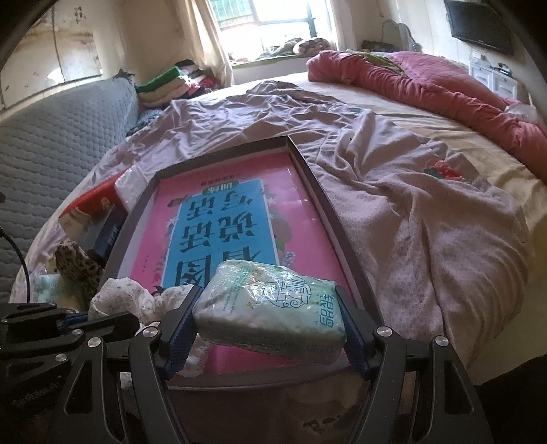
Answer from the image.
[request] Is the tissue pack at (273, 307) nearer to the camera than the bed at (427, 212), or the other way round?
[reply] the tissue pack
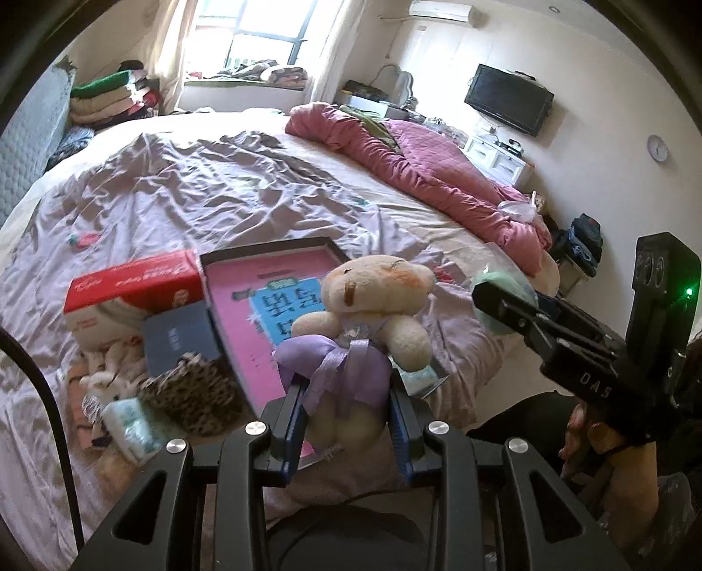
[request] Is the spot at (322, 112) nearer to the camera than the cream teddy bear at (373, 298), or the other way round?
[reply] the cream teddy bear at (373, 298)
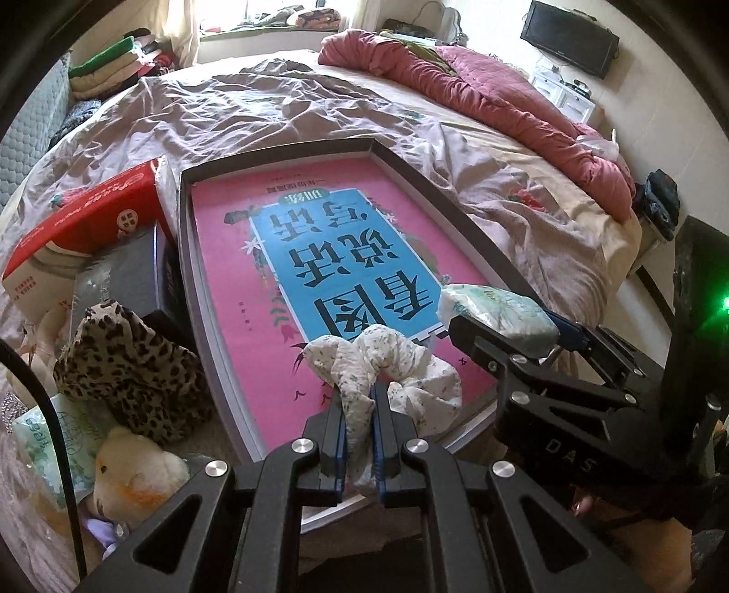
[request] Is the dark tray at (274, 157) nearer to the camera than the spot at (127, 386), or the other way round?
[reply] the spot at (127, 386)
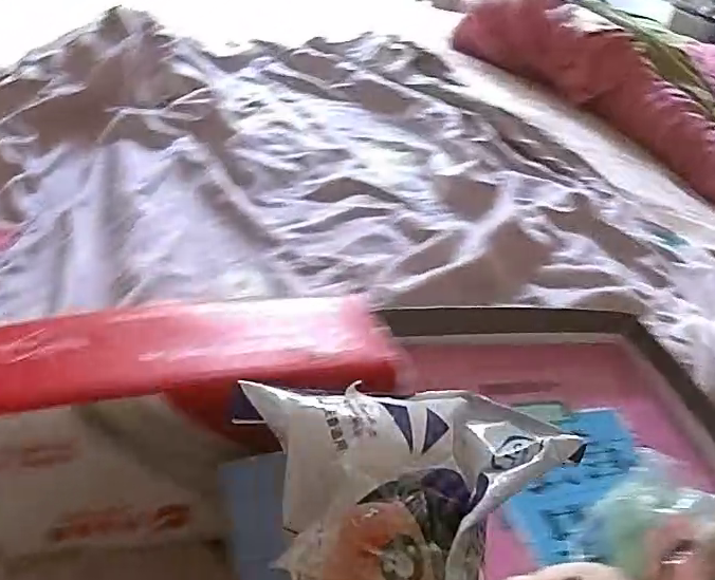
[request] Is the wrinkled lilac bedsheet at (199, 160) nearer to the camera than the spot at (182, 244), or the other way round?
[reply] the spot at (182, 244)
